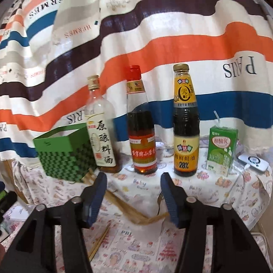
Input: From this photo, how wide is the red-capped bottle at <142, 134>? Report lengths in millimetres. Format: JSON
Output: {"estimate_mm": 55}
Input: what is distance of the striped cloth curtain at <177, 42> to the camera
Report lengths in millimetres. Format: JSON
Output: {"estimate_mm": 199}
